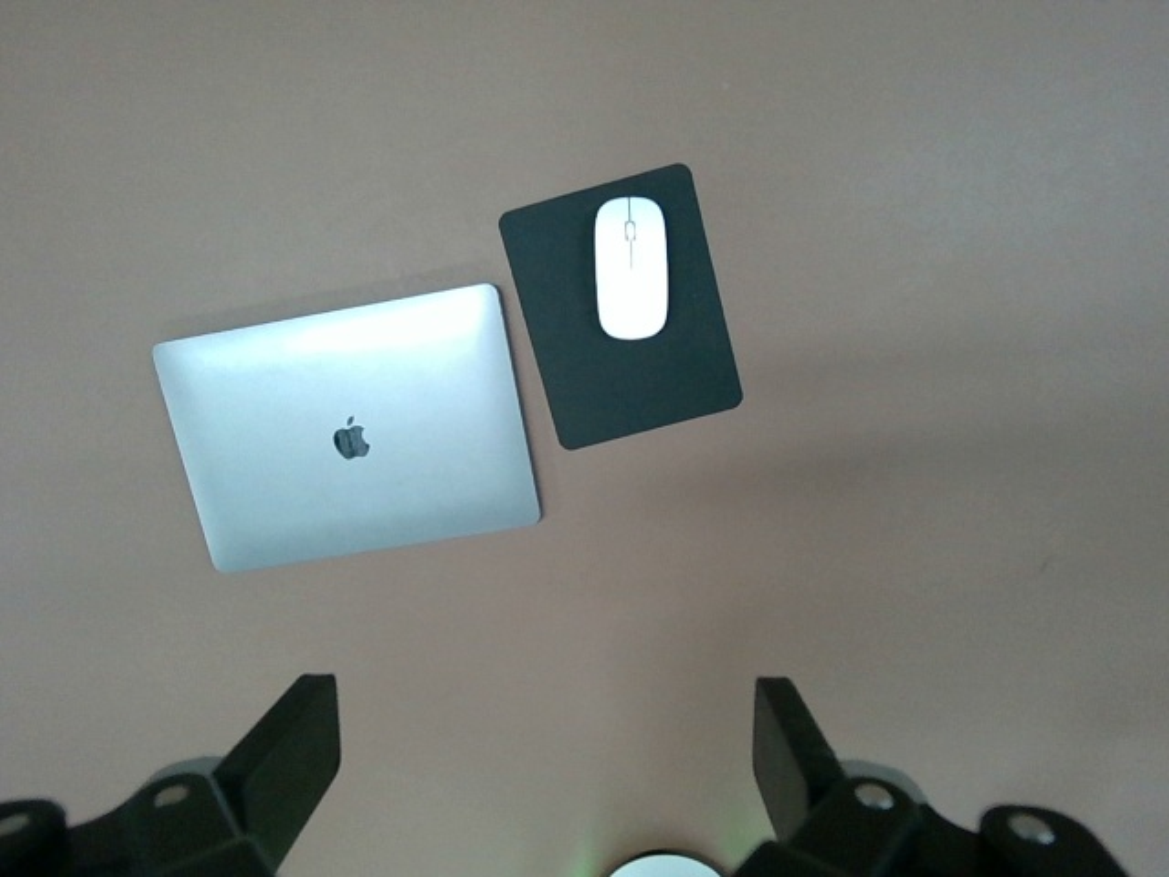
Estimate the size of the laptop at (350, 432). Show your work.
True size ≈ 30.5 cm
Endpoints: (184, 463), (518, 402)
Size in the image = sqrt((518 - 184)^2 + (463 - 402)^2) = 340 px
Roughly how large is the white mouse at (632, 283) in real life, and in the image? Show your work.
True size ≈ 11.2 cm
Endpoints: (628, 197), (635, 338)
Size in the image = sqrt((635 - 628)^2 + (338 - 197)^2) = 141 px
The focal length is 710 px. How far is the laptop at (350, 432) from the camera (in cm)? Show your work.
Distance = focal length * true size / size in the image = 710 * 30.5 / 340 = 63.7 cm
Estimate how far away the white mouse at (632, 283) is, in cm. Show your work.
Distance = focal length * true size / size in the image = 710 * 11.2 / 141 = 56.4 cm
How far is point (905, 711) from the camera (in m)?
0.677
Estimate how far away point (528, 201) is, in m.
0.588
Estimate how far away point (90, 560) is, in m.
0.651
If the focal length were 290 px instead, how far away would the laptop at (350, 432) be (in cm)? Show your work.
Distance = focal length * true size / size in the image = 290 * 30.5 / 340 = 26.0 cm
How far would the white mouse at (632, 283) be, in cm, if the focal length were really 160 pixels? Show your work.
Distance = focal length * true size / size in the image = 160 * 11.2 / 141 = 12.7 cm
